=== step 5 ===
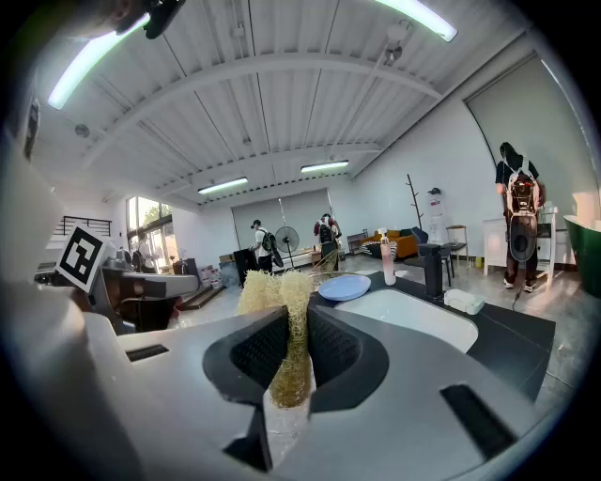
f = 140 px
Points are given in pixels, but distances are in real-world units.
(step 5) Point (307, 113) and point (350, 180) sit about 3.47 m from each other.
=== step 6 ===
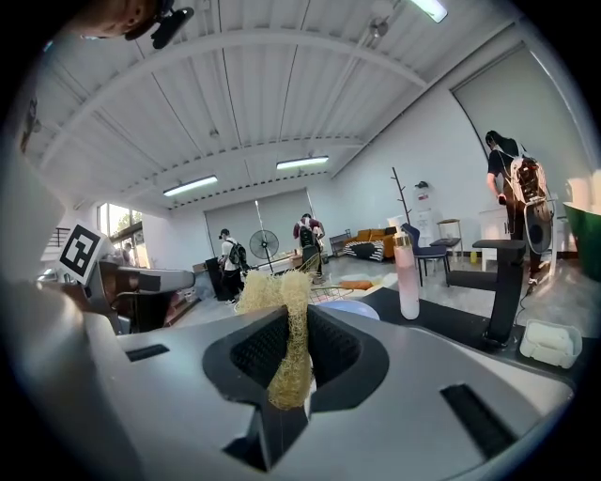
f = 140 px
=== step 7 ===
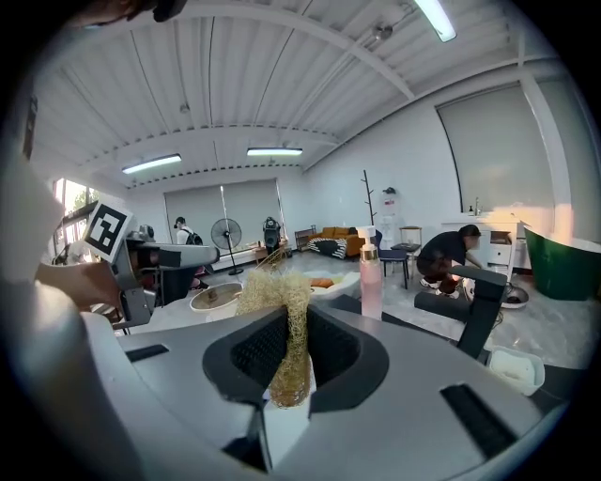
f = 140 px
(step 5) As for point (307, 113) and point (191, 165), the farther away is point (191, 165).
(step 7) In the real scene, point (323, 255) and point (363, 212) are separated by 1.49 m, point to point.
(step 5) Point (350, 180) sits 4.81 m from the camera.
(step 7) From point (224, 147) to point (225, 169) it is 1.18 m.
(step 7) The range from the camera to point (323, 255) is 3.72 m.
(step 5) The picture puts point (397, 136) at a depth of 2.33 m.
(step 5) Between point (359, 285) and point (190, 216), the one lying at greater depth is point (190, 216).
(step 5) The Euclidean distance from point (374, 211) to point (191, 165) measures 4.90 m.
